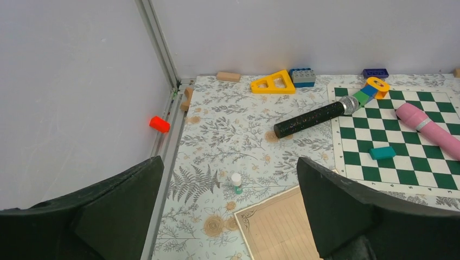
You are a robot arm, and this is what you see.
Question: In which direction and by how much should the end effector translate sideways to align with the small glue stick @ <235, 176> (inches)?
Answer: Right 0.4 inches

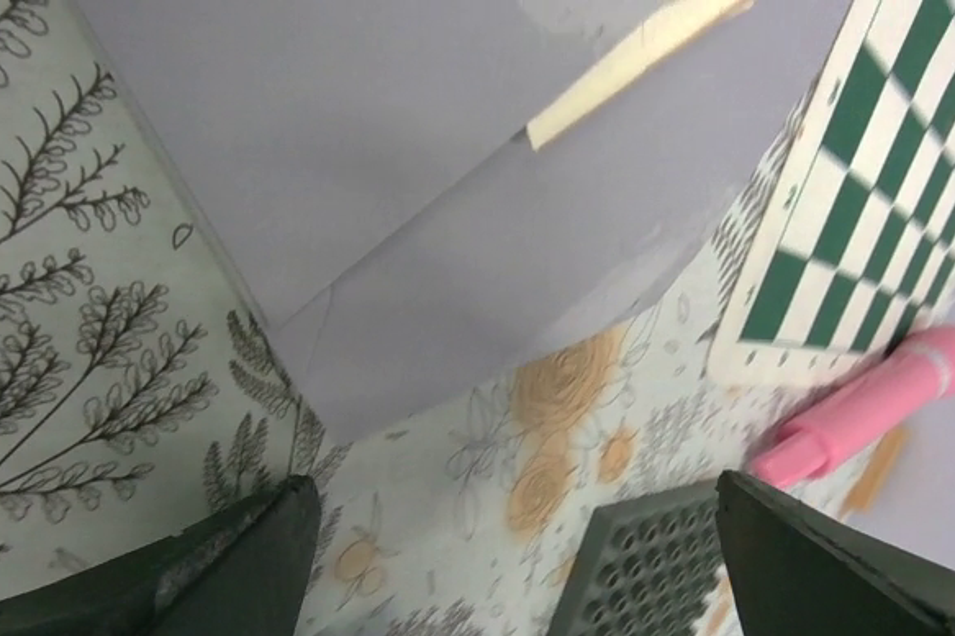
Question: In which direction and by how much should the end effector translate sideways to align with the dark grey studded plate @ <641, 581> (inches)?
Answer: Right 2.0 inches

